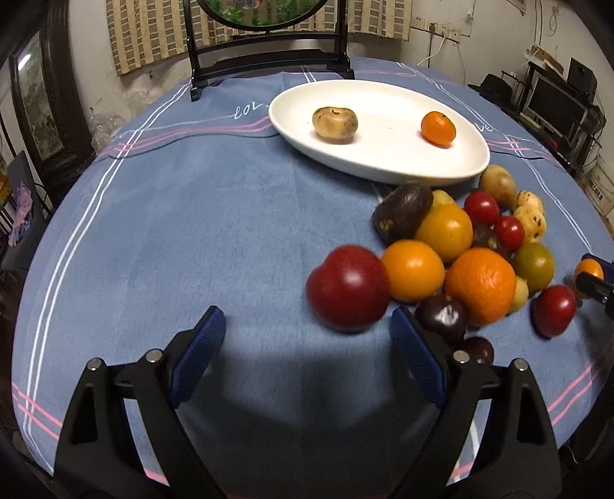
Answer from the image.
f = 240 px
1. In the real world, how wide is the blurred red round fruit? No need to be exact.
roughly 39 millimeters
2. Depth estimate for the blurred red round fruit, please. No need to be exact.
98 millimeters, roughly.
